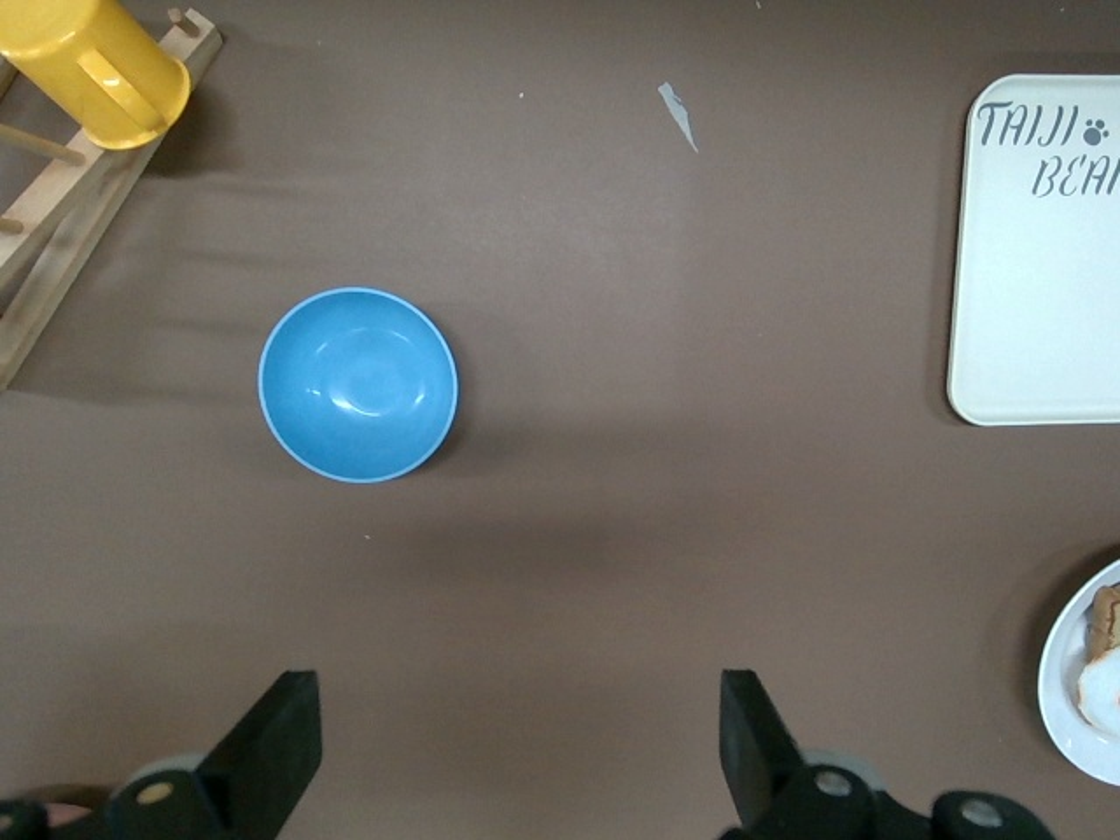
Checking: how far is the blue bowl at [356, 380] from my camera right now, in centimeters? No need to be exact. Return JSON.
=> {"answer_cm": 50}
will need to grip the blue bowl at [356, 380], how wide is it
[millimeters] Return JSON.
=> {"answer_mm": 135}
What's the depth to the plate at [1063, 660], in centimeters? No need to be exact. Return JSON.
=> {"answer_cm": 57}
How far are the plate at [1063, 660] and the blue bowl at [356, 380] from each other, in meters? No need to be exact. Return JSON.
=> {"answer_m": 0.62}
